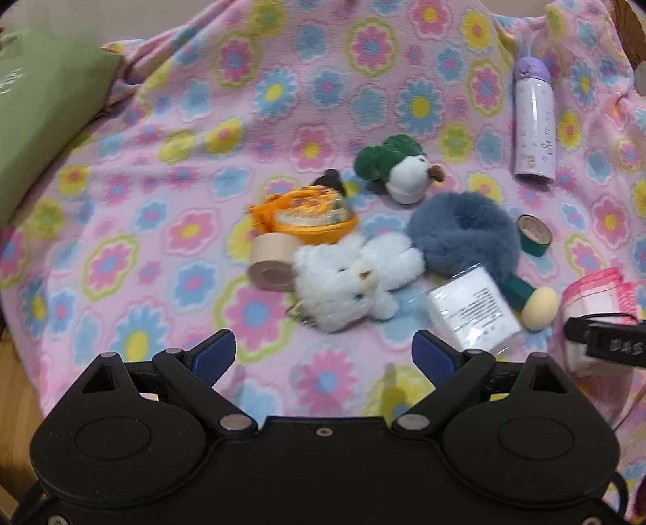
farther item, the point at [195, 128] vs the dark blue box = no dark blue box visible
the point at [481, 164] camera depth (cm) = 35.9
